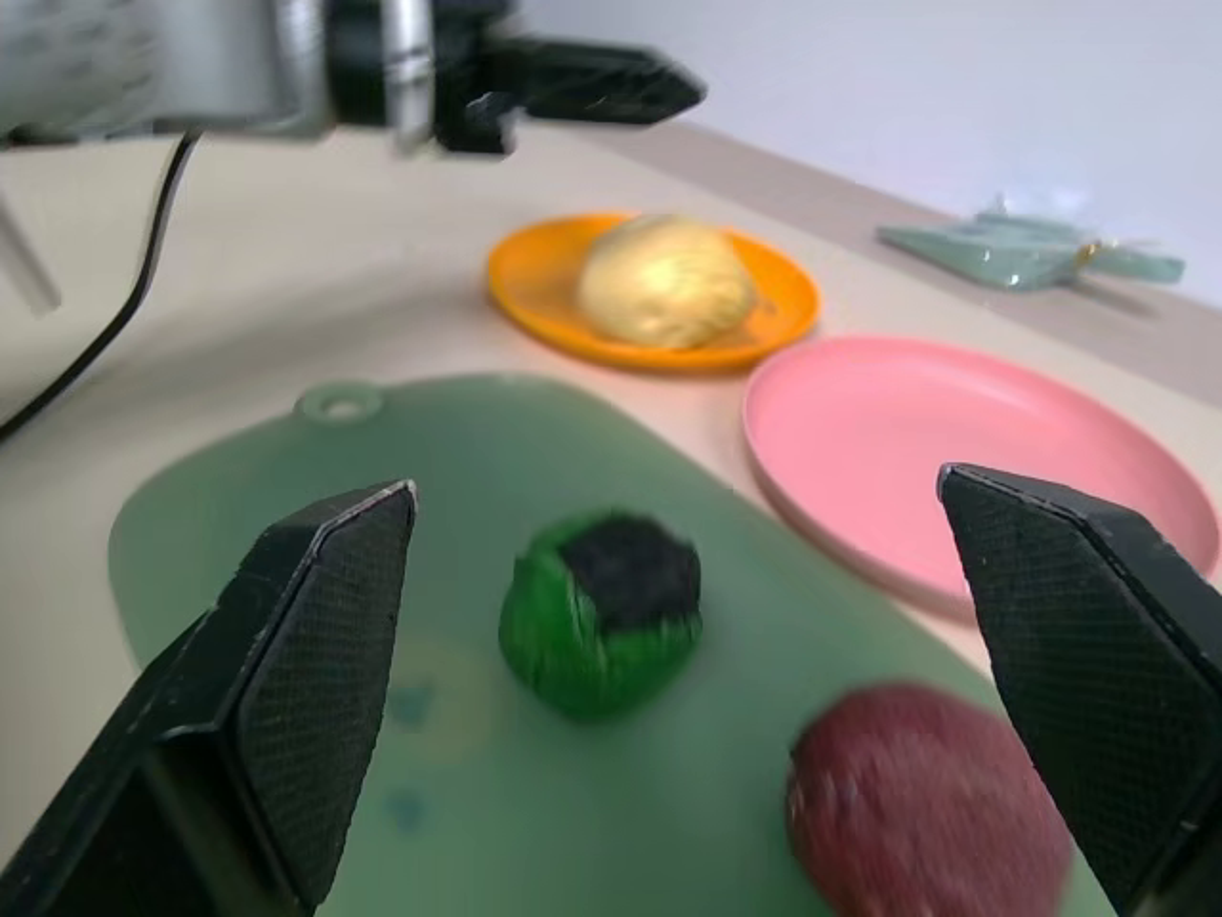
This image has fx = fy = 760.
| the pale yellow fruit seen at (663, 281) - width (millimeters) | 66 |
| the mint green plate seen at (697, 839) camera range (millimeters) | 192 |
